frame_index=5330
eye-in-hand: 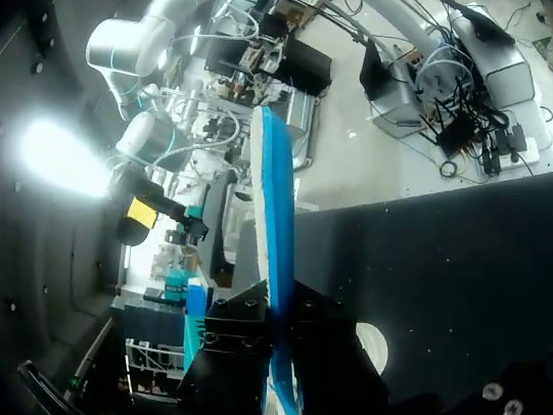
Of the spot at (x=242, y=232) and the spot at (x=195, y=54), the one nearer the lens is the spot at (x=242, y=232).
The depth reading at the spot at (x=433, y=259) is seventeen centimetres.
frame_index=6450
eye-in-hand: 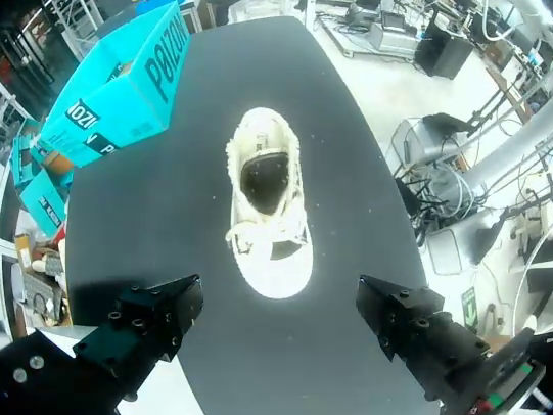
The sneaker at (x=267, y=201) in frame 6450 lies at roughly twenty-five centimetres from the camera.
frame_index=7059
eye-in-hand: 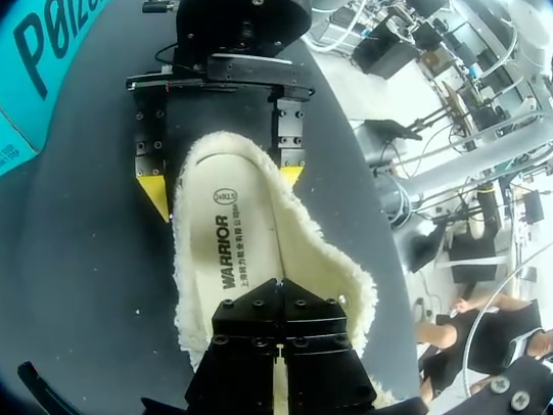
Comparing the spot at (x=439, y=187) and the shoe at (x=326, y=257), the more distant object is the spot at (x=439, y=187).
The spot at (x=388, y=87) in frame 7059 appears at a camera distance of one hundred seventy-six centimetres.
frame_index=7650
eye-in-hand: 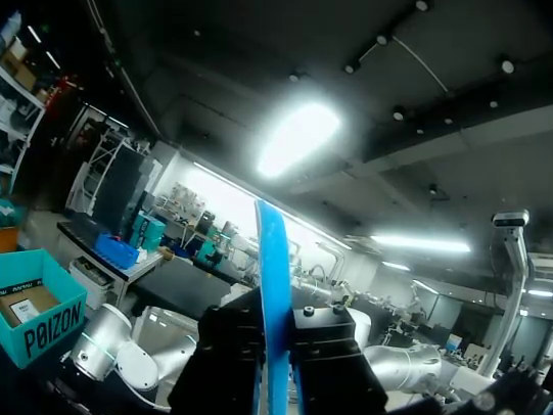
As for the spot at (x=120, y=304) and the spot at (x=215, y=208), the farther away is the spot at (x=215, y=208).
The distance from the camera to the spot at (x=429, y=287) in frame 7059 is one hundred thirty-five centimetres.
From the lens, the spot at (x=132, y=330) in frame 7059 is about twelve centimetres away.
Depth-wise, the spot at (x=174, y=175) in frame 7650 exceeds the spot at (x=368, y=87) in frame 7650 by three hundred seven centimetres.
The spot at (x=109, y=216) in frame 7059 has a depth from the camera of fourteen centimetres.
